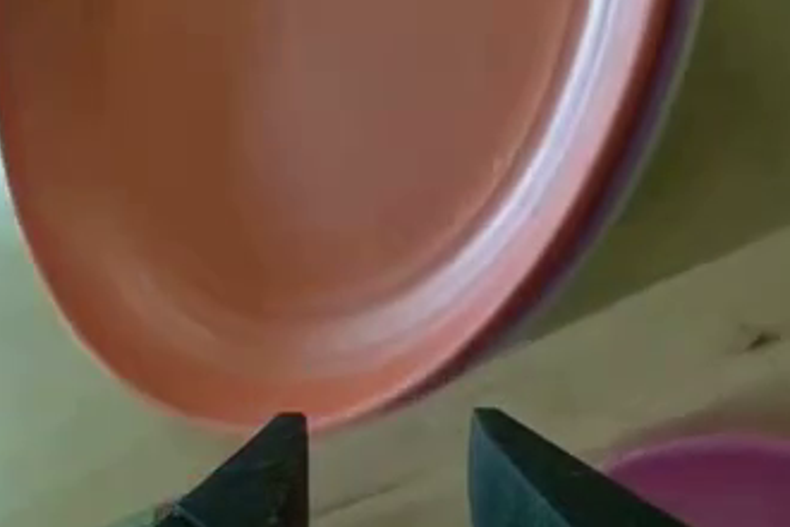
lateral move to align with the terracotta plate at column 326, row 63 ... Left by 8 mm.
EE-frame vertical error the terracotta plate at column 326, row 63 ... Up by 47 mm.
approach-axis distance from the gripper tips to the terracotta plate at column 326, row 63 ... 93 mm.
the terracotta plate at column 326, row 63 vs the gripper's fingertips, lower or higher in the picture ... Higher.
